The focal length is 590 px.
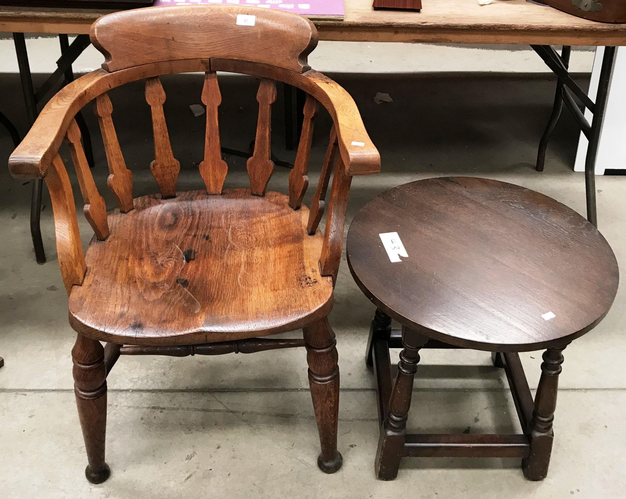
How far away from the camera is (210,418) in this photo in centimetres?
147

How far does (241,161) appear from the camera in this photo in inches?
99.4

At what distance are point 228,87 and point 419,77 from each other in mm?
1074

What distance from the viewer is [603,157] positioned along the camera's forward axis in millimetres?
2441

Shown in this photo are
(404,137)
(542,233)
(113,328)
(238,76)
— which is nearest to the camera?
(113,328)

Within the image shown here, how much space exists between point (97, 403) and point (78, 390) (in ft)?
0.15

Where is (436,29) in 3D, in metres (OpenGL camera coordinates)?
(0.32, 0.57, -1.51)

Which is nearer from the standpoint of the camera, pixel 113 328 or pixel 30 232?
pixel 113 328

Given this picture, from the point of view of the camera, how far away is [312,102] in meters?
1.25

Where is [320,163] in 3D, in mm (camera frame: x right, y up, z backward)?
(33, 372, -2551)

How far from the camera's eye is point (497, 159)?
259cm

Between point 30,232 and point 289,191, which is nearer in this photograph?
point 289,191

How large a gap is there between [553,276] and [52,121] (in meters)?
0.95

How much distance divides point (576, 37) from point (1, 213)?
1989 mm

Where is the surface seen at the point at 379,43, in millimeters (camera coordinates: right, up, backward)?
(428, 1334, -3814)

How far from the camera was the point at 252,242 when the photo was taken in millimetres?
1255

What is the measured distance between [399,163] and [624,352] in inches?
47.8

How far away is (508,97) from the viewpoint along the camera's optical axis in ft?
10.3

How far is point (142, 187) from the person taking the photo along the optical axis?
2328 millimetres

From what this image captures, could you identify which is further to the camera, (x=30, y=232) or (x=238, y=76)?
(x=238, y=76)

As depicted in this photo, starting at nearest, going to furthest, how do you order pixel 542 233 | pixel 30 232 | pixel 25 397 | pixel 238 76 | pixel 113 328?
pixel 113 328
pixel 542 233
pixel 25 397
pixel 30 232
pixel 238 76

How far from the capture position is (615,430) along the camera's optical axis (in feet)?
4.77

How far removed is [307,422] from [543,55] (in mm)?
1492
